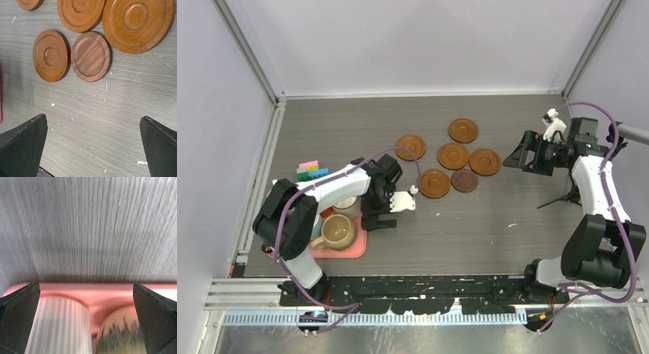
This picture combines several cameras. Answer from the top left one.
Moving forward 0.26 m along where it's aimed, does the hand stay short of the smaller dark coaster @ [91, 56]? True or false? Answer: False
side-to-side offset of the smaller dark coaster @ [91, 56] from fingertips Answer: 0.006 m to the left, approximately.
